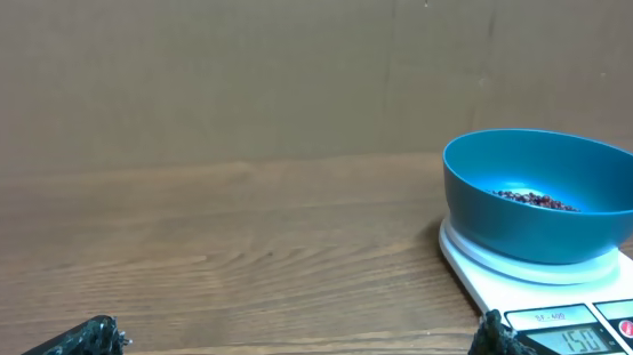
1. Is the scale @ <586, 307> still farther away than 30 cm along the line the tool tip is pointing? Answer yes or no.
no
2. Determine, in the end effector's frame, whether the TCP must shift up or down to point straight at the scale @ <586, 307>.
down
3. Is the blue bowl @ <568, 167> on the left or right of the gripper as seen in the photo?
right
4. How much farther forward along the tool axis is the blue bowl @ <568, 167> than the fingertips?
~0.284 m
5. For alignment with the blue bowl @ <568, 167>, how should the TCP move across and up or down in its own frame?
right by 0.271 m, down by 0.057 m
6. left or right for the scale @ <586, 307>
right
